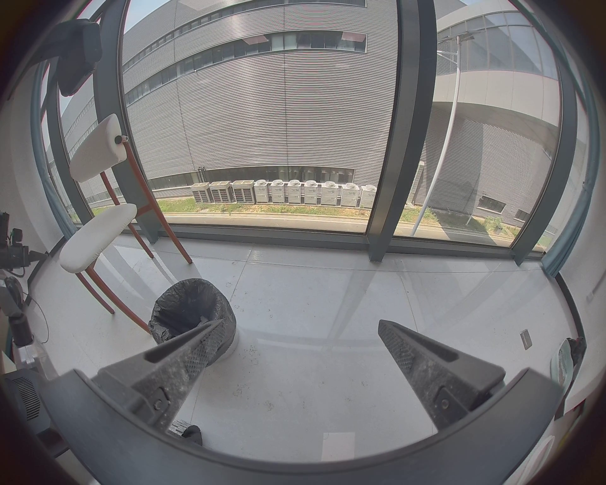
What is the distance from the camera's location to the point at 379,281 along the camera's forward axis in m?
0.717

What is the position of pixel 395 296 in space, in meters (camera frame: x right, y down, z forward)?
(0.425, 0.237, 0.656)

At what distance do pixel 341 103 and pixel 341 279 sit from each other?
744mm

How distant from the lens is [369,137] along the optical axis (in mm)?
585

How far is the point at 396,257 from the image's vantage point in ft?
2.727

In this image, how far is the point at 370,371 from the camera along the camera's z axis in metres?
0.440

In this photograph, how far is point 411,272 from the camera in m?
0.750

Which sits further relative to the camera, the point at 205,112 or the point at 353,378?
the point at 205,112

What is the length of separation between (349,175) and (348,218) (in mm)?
236

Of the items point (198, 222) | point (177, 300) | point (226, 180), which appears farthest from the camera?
point (198, 222)

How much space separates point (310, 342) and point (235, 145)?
0.873m

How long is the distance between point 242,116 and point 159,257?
3.042 feet

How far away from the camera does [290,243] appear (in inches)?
35.07

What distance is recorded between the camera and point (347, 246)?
86.1 centimetres

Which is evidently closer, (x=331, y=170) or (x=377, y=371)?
(x=377, y=371)

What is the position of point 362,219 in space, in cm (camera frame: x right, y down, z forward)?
(32.9, -12.8, 84.4)

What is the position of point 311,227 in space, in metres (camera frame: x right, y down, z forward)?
(0.054, -0.089, 0.912)

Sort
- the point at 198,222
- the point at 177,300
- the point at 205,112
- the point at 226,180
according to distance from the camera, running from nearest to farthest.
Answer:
the point at 177,300
the point at 205,112
the point at 226,180
the point at 198,222

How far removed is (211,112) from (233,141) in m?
0.173

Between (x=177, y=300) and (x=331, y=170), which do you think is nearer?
(x=177, y=300)

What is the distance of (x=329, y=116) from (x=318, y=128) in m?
0.065

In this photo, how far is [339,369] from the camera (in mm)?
454

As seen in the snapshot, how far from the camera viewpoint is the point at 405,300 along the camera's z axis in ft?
2.088
